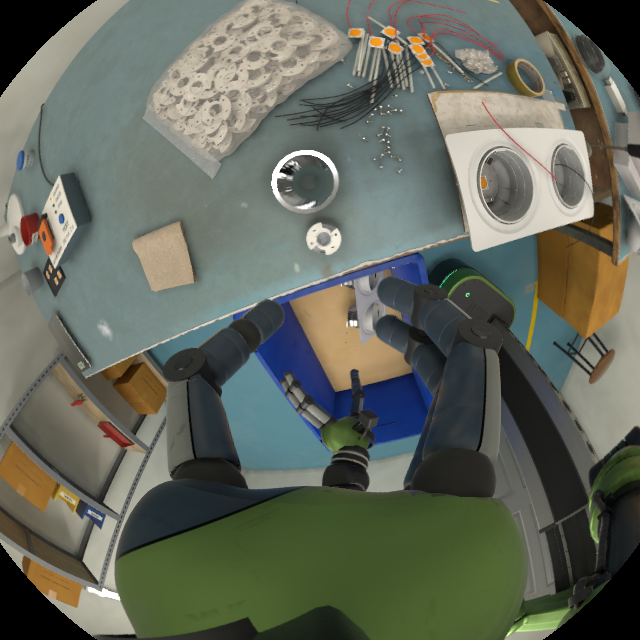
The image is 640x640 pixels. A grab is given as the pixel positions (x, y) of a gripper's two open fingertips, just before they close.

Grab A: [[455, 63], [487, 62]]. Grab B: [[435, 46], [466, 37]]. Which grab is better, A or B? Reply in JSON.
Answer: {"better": "A", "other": "misses"}

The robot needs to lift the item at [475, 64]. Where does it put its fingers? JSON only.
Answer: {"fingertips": [[459, 50], [485, 77]]}

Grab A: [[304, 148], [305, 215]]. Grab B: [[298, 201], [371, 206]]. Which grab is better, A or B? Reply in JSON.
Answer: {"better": "A", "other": "finger_hits_object"}

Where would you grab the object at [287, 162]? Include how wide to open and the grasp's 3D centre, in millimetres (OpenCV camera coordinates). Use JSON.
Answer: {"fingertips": [[298, 216], [316, 148]], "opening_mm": 90, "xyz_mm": [-15, -164, 248]}

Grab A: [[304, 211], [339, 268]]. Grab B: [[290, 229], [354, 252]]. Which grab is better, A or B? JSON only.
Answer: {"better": "B", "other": "blocked"}

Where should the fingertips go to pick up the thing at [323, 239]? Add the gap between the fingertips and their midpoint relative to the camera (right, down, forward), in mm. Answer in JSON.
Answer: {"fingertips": [[299, 231], [349, 240]], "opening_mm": 64, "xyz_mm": [6, -108, 287]}

